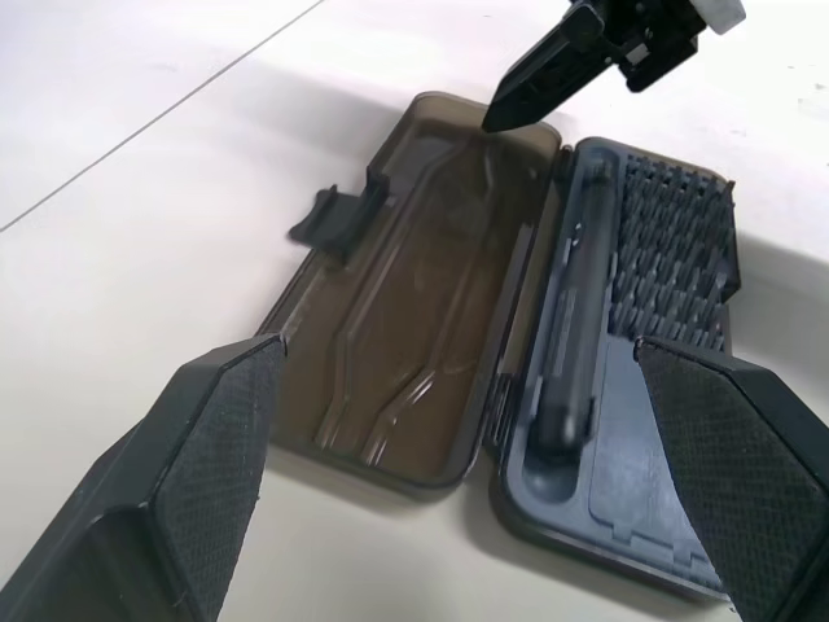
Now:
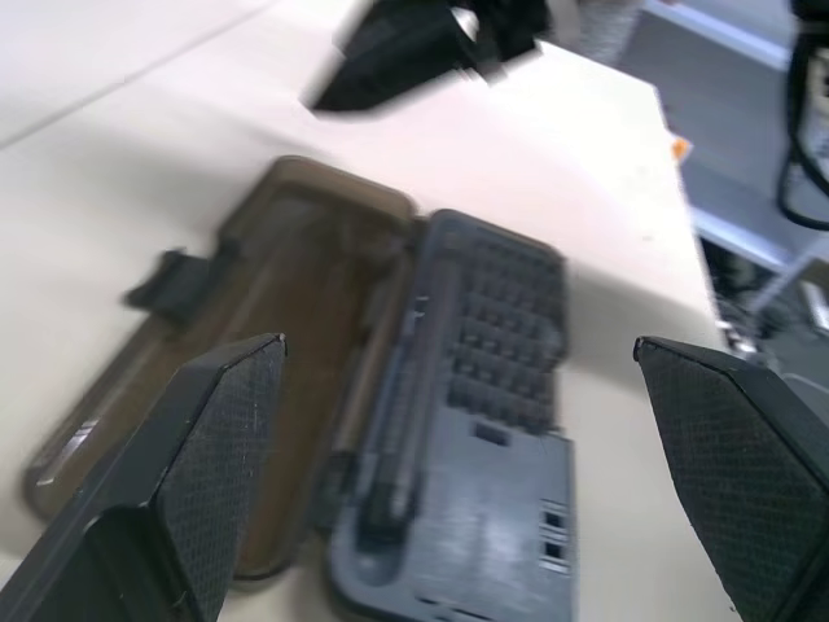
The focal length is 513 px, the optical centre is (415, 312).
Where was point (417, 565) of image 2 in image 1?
[591, 487]
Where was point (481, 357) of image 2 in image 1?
[644, 285]
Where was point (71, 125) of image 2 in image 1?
[227, 81]
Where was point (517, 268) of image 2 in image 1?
[677, 195]
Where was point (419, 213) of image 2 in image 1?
[563, 142]
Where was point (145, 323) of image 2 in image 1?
[308, 256]
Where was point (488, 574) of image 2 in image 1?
[664, 501]
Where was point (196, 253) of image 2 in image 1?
[348, 190]
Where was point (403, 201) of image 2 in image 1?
[546, 132]
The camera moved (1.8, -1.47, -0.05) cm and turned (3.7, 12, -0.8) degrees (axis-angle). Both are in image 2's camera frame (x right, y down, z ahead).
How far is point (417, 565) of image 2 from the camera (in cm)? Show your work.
Match in image 1: (591, 487)
Lens distortion: small
Corrected for the turn = (591, 487) rotated by (-3.7, -12, 0.8) degrees = (478, 517)
Shift in x = 478 - 417 = 61 px
Pixels from centre = 478 - 415 = 63 px
Depth = (focal length × move right - pixels from centre × move ahead) / shift = (513 × 1.8 - 63 × (-0.05)) / 61 = (923.4 - (-3.15)) / 61 = 926.55 / 61 = 15.2 cm
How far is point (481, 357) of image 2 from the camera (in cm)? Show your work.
Match in image 1: (644, 285)
Lens distortion: small
Corrected for the turn = (644, 285) rotated by (-3.7, -12, 0.8) degrees = (524, 321)
Shift in x = 524 - 481 = 43 px
Pixels from centre = 524 - 415 = 109 px
Depth = (focal length × move right - pixels from centre × move ahead) / shift = (513 × 1.8 - 109 × (-0.05)) / 43 = (923.4 - (-5.45)) / 43 = 928.85 / 43 = 21.6 cm
